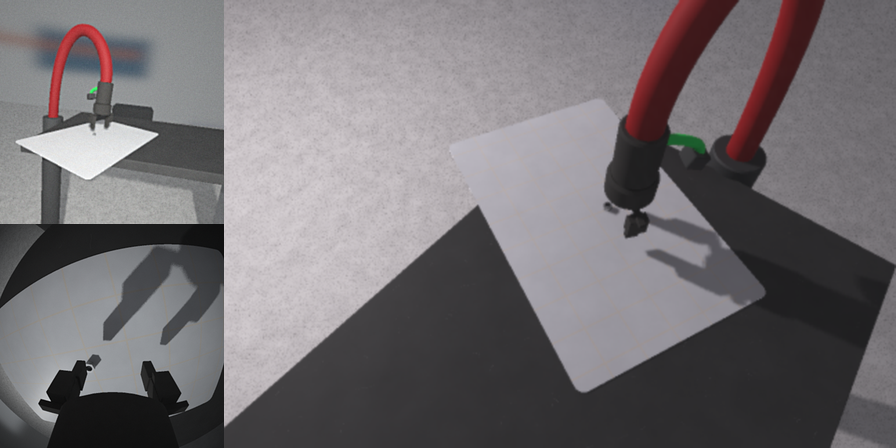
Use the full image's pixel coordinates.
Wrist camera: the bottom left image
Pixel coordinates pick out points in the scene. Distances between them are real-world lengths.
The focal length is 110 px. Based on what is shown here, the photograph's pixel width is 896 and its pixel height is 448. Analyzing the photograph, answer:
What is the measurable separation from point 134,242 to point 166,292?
6.5cm

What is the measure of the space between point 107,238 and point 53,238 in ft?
0.23

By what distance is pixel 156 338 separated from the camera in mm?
124

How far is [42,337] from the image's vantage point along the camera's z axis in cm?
13.3

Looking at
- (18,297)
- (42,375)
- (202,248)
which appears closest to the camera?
(202,248)

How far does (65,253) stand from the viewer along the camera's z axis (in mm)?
98

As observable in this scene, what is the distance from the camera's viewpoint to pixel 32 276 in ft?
0.35

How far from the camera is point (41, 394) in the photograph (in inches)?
6.91

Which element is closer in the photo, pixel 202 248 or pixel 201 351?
pixel 202 248

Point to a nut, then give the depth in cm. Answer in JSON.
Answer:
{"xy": [90, 369], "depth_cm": 14.0}

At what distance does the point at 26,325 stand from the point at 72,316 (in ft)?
0.25

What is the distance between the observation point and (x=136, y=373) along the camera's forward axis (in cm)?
14.1

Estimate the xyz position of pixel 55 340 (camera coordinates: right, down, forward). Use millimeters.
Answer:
(-72, 5, 132)

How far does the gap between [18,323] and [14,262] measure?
152.6cm

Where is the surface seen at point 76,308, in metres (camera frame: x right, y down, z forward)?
(-0.039, -0.030, 0.118)

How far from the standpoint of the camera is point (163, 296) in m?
0.11

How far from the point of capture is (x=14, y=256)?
2.550 ft
